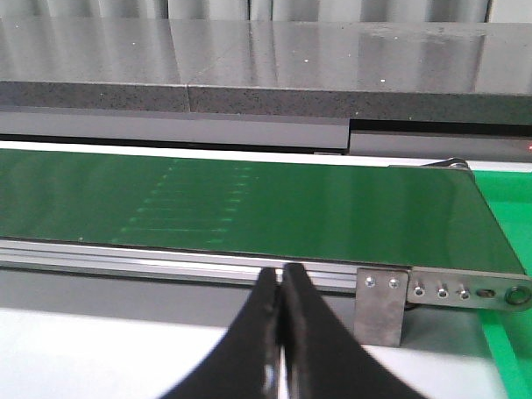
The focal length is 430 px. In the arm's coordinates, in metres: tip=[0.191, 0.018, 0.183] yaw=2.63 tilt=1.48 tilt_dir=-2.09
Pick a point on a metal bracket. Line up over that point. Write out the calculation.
Metal bracket: at (380, 287)
Spot straight below the gripper: below the image
Offset right in the image ~ 0.068 m
Offset up in the image ~ 0.144 m
Image right, in the arm's axes = (cos(yaw), sin(yaw)) = (cos(2.63), sin(2.63)) = (-0.872, 0.490)
Image up, in the arm's axes = (-sin(yaw), cos(yaw)) = (-0.490, -0.872)
Move = offset right * image right + offset up * image up = 0.068 * (-0.872, 0.490) + 0.144 * (-0.490, -0.872) = (-0.130, -0.092) m
Target = tip + move = (0.191, 0.018) + (-0.130, -0.092) = (0.061, -0.074) m
Length of the move = sqrt((-0.130)**2 + (-0.092)**2) = 0.159 m
Lined up before moving (within 0.02 m)? 0.159 >= 0.02, so no
